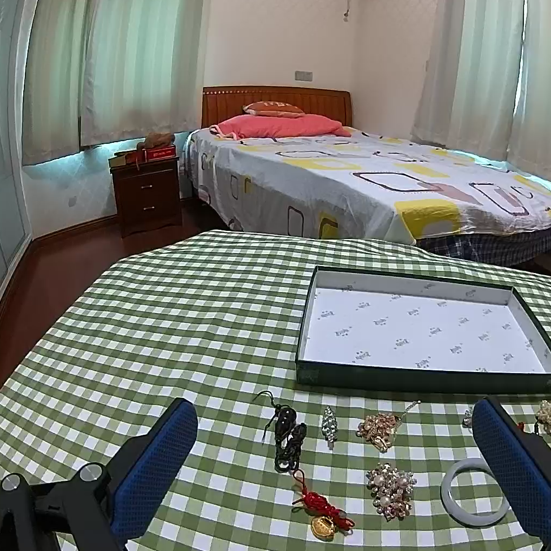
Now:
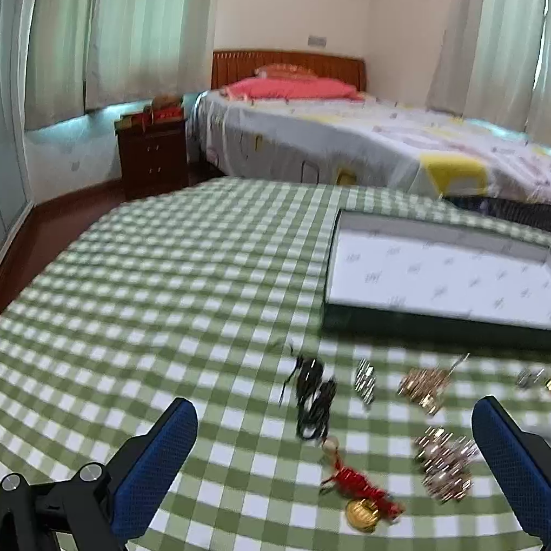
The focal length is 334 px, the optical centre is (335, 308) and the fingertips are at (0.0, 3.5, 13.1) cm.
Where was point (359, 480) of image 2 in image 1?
[321, 502]
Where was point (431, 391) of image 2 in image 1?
[385, 431]
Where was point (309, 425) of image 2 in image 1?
[284, 460]
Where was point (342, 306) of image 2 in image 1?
[312, 363]
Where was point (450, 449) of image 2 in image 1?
[394, 479]
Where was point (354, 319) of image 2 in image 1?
[323, 373]
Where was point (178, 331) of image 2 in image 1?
[180, 384]
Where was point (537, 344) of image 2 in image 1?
[488, 386]
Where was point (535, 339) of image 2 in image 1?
[486, 381]
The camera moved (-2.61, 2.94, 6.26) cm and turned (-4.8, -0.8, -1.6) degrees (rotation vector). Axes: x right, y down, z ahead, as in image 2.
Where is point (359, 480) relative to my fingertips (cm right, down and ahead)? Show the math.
Match in image 1: (321, 502)
Lens distortion: too large to triangulate
Estimated depth ~ 17.8 cm
Right of the camera ~ 1.4 cm
Down from the camera ~ 10.2 cm
Offset = (right, down, depth) - fingertips = (1.4, 10.2, 17.8) - (0.0, 3.5, 13.1) = (1.4, 6.7, 4.7) cm
Between the fingers? no
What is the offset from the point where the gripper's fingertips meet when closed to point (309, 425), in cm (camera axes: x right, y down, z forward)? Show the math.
Match in image 1: (284, 460)
Lens distortion: too large to triangulate
Estimated depth ~ 21.4 cm
Right of the camera ~ -1.8 cm
Down from the camera ~ 7.9 cm
Offset = (right, down, depth) - fingertips = (-1.8, 7.9, 21.4) - (0.0, 3.5, 13.1) = (-1.8, 4.4, 8.3) cm
Between the fingers? no
